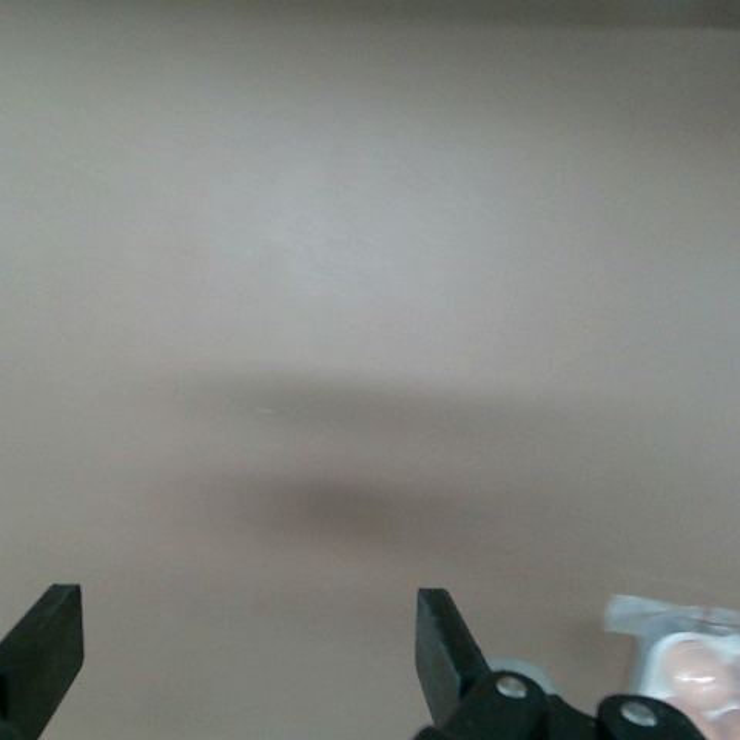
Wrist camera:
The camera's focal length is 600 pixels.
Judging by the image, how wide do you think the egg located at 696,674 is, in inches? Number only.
1.6
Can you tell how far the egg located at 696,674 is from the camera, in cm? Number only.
42.0
